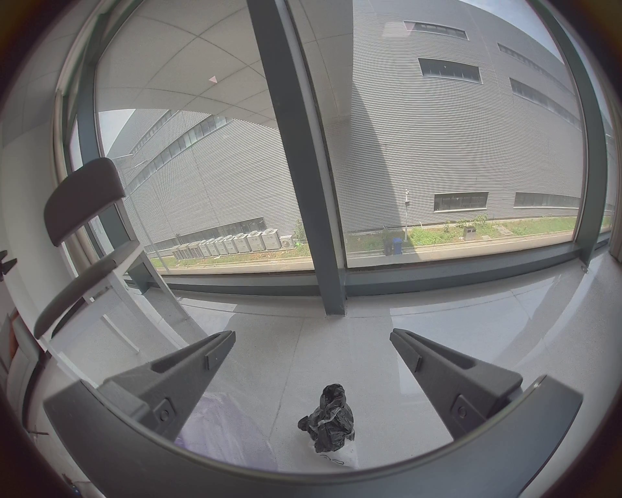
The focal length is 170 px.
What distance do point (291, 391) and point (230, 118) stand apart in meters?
0.77

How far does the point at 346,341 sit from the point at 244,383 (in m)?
0.30

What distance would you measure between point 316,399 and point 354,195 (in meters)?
0.54

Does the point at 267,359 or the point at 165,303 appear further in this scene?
the point at 165,303

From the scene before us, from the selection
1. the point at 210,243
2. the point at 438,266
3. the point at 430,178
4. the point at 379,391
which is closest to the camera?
the point at 379,391

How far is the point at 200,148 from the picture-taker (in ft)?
1.54

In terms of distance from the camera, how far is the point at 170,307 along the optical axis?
74.4 centimetres

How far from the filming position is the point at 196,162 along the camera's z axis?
500 millimetres

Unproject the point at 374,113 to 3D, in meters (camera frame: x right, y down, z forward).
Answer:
(0.161, -0.344, 0.335)

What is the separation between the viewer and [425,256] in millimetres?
504

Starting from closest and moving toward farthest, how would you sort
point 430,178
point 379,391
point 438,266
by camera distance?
point 379,391
point 430,178
point 438,266

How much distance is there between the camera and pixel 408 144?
352mm

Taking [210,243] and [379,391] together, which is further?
[210,243]

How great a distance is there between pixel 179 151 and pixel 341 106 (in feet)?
1.96

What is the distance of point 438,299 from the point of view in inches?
16.94

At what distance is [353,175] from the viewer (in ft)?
1.45

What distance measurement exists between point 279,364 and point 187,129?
0.82 m

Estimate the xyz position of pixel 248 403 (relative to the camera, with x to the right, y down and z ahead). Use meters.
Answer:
(-0.156, 0.384, 0.322)

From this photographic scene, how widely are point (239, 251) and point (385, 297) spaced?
58.9 cm

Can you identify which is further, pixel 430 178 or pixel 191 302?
pixel 191 302

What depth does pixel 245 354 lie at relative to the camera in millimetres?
452

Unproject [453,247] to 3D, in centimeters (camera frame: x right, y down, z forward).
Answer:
(48.0, -1.4, 45.7)

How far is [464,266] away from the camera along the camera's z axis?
0.44 meters
